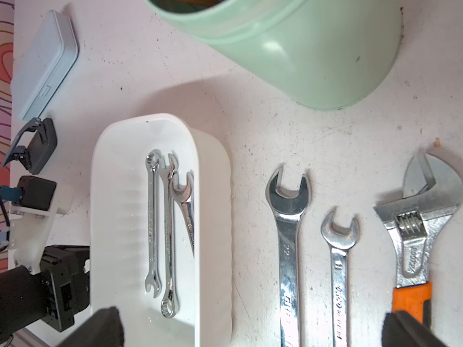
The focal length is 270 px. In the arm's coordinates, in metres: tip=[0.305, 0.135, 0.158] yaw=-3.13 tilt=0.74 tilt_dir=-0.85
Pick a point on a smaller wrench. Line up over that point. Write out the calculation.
Smaller wrench: at (153, 159)
Where the gripper would land: (352, 250)
Error right in the image ~ -0.246 m
Error up in the image ~ 0.083 m
Image right, in the arm's axes = (cos(yaw), sin(yaw)) = (cos(-3.13), sin(-3.13)) = (-1.000, -0.012)
Image up, in the arm's axes = (-sin(yaw), cos(yaw)) = (0.012, -1.000)
Move = error right * image right + error up * image up = -0.246 * (-1.000, -0.012) + 0.083 * (0.012, -1.000) = (0.247, -0.080) m
New position = tip + move = (0.305, 0.135) + (0.247, -0.080) = (0.552, 0.055) m
Length of the move = sqrt(0.247**2 + (-0.080)**2) = 0.260 m
Lined up before the move (within 0.02 m)? 0.260 >= 0.02, so no
